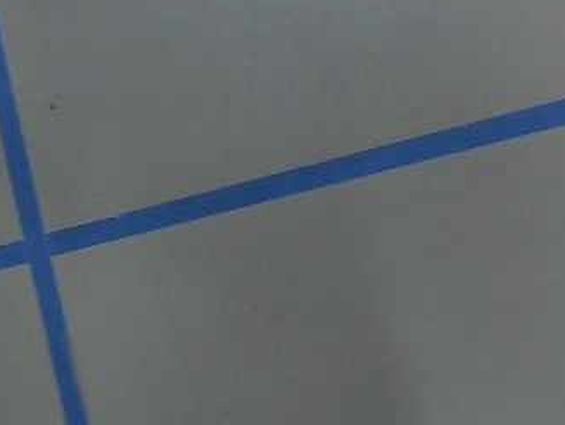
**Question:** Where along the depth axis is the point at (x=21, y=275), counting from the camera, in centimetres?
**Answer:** 33.5

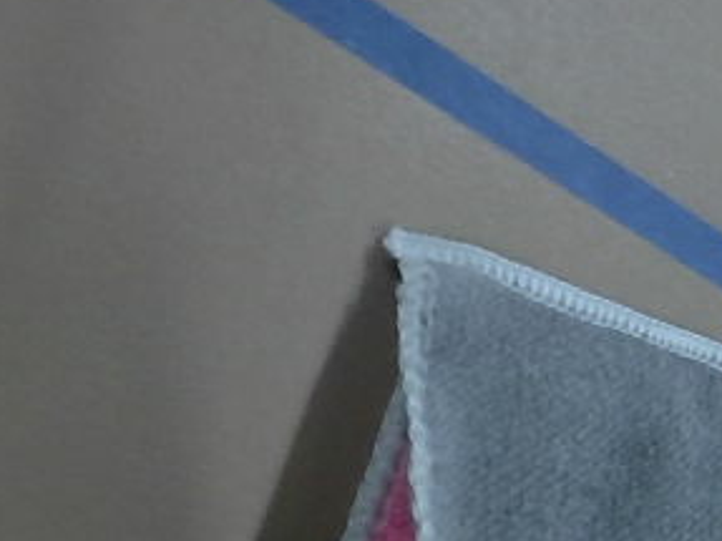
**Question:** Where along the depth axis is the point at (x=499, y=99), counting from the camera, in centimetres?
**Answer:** 20.7

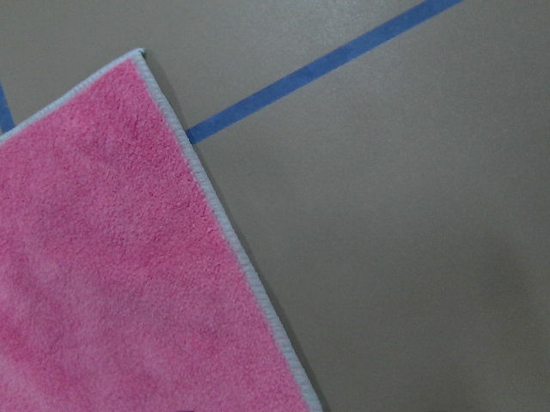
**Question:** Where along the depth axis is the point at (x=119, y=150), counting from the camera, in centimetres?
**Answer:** 23.3

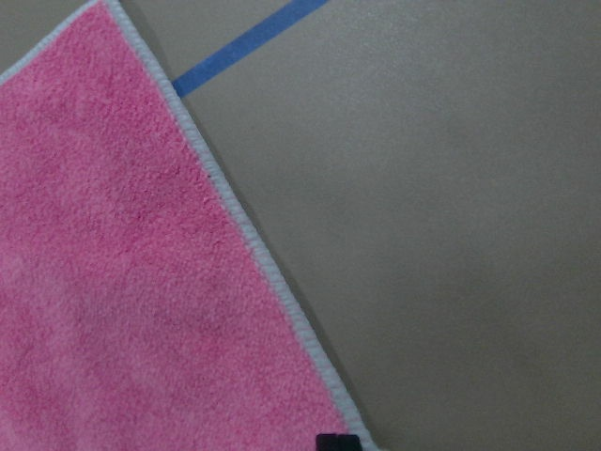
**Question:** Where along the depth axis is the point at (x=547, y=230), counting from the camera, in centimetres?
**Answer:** 15.4

